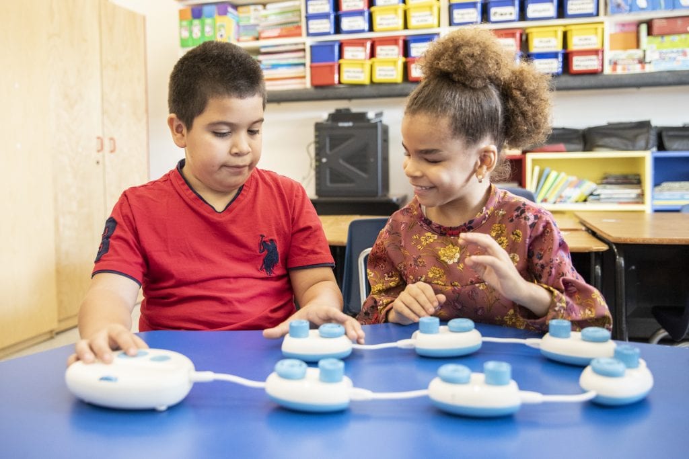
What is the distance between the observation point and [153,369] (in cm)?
73

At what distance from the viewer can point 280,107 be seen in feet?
15.9

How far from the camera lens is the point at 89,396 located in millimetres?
727

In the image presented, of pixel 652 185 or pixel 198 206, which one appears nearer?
pixel 198 206

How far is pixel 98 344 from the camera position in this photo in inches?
30.8

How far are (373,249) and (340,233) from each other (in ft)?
4.10

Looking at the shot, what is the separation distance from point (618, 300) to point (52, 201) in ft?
9.85

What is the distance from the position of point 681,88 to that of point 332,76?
229 centimetres

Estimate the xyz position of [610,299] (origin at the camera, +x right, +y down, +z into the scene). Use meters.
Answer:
(1.18, 0.31, 2.88)

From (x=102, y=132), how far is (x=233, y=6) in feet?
4.40

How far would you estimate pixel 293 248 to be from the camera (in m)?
1.45

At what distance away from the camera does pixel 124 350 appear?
2.60 ft

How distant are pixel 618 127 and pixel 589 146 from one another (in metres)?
0.20

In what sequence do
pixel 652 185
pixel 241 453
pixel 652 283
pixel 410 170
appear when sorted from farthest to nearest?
pixel 652 185
pixel 652 283
pixel 410 170
pixel 241 453

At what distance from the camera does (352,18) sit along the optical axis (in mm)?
4355

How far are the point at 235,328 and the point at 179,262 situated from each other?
0.19 m

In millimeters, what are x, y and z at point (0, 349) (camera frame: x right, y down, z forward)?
(-1754, 610, 3299)

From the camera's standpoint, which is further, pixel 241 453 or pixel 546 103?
pixel 546 103

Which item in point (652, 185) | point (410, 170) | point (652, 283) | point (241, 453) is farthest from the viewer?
point (652, 185)

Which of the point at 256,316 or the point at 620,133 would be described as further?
the point at 620,133

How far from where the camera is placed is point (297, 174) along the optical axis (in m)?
4.89

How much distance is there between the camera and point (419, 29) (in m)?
4.28

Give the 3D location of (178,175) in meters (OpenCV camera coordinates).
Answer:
(-0.37, -0.12, 1.43)
